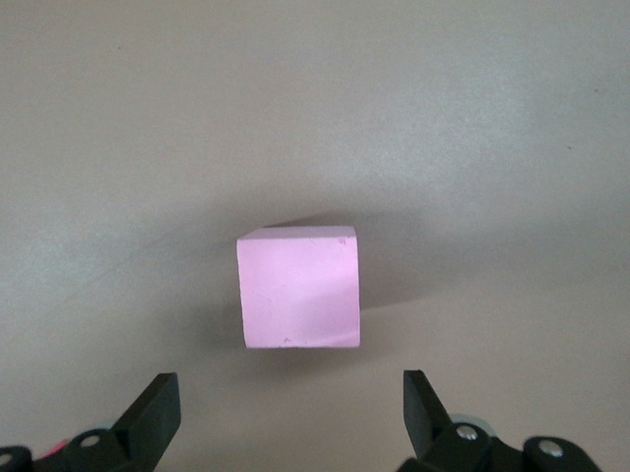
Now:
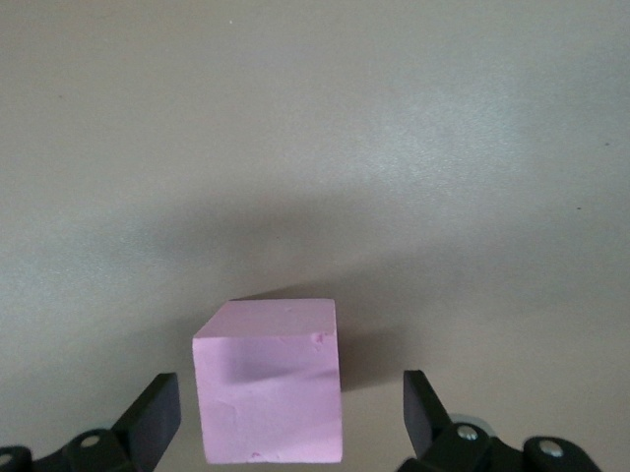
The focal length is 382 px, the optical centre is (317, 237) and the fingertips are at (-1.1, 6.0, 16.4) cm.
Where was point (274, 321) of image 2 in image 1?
[303, 234]
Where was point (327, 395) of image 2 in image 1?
[348, 290]
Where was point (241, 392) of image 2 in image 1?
[276, 287]
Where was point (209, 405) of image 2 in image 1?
[249, 297]
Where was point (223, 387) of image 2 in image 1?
[262, 282]
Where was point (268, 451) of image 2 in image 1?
[297, 337]
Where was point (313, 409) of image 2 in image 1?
[336, 302]
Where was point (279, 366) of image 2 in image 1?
[309, 264]
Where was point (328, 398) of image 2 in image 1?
[349, 292]
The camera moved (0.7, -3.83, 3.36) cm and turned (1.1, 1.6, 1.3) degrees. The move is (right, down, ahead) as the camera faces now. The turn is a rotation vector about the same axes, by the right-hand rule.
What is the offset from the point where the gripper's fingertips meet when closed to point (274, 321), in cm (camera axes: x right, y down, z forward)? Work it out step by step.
Match in image 1: (303, 234)
Lens distortion: small
With the camera's turn undone = (303, 234) rotated by (-1.1, -1.6, -1.3) degrees = (292, 242)
Disparity in y = 242 - 321 = -79 px
Pixels from centre = 242 - 237 = 5 px
Depth = (focal length * move down - pixels from centre * move ahead) / disparity = (382 * (-3.83) - 5 * 3.36) / (-79) = (-1463.06 - 16.8) / (-79) = -1479.86 / (-79) = 18.7 cm
Right of the camera = (x - centre x) * depth / focal length = (274 - 317) * 18.7 / 382 = -2.1 cm
Down from the camera = (y - centre y) * depth / focal length = (321 - 237) * 18.7 / 382 = 4.1 cm
Offset = (right, down, depth) - fingertips = (-2.1, 4.1, 18.7) - (-1.1, 6.0, 16.4) = (-1.0, -1.9, 2.3) cm
Would the fingertips close on that exact spot? no
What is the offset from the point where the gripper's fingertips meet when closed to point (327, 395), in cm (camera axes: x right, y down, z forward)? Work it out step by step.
Match in image 1: (348, 290)
Lens distortion: small
With the camera's turn undone = (348, 290) rotated by (-1.1, -1.6, -1.3) degrees = (339, 297)
Disparity in y = 297 - 395 = -98 px
Pixels from centre = 297 - 237 = 60 px
Depth = (focal length * move down - pixels from centre * move ahead) / disparity = (382 * (-3.83) - 60 * 3.36) / (-98) = (-1463.06 - 201.6) / (-98) = -1664.66 / (-98) = 17.0 cm
Right of the camera = (x - centre x) * depth / focal length = (327 - 317) * 17.0 / 382 = 0.4 cm
Down from the camera = (y - centre y) * depth / focal length = (395 - 237) * 17.0 / 382 = 7.0 cm
Offset = (right, down, depth) - fingertips = (0.4, 7.0, 17.0) - (-1.1, 6.0, 16.4) = (1.5, 1.0, 0.6) cm
Would the fingertips close on that exact spot? maybe
